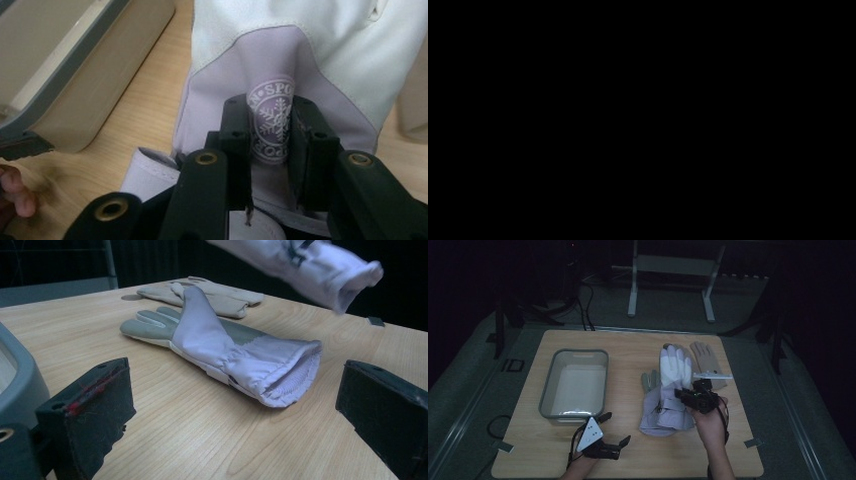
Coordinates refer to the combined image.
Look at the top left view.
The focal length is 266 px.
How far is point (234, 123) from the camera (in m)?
0.082
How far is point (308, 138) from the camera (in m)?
0.075
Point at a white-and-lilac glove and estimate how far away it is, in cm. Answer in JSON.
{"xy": [312, 33], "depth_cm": 9.2}
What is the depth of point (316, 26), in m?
0.093
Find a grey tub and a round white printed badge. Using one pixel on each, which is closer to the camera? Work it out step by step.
Grey tub: pixel (74, 51), depth: about 25.3 cm
Round white printed badge: pixel (272, 120), depth: about 9.1 cm
Comparison: 9.1 < 25.3
Closer to the camera: round white printed badge
